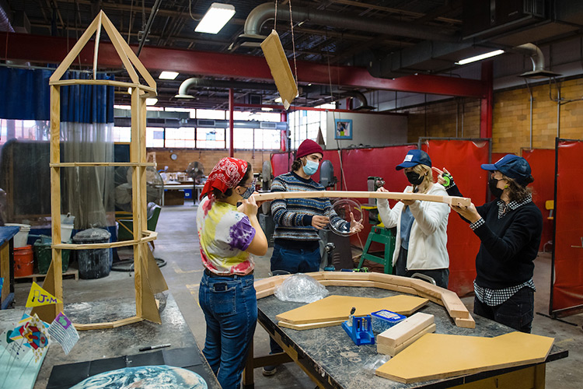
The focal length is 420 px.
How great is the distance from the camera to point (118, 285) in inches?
210

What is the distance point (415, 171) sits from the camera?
274 centimetres

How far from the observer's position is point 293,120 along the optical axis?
14500 millimetres

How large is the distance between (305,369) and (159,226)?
9.00 meters

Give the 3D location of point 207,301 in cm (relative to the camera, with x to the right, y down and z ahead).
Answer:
(-39, 49, 195)

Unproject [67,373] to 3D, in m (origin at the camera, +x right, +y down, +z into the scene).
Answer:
(-0.86, 0.69, 1.63)

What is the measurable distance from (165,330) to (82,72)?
4.97 m

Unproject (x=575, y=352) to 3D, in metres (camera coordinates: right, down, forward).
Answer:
(2.31, 1.29, 3.46)

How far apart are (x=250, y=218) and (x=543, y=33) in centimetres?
551

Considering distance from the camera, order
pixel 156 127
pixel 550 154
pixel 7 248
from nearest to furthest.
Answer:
pixel 7 248
pixel 550 154
pixel 156 127

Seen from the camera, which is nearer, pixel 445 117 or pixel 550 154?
pixel 550 154

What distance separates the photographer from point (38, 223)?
5.94 m

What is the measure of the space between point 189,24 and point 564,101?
725 cm

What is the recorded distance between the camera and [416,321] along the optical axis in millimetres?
1882

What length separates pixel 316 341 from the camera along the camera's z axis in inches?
72.4

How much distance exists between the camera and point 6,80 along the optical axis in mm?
5500

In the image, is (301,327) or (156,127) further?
(156,127)

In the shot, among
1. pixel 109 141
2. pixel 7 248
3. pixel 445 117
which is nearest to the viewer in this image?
pixel 7 248

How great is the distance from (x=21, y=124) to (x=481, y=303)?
5.96 meters

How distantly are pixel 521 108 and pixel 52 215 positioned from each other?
29.7 ft

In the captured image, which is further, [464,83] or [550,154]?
[464,83]

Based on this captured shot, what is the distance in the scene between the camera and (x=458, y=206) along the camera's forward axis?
2.11m

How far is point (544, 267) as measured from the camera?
6.37 meters
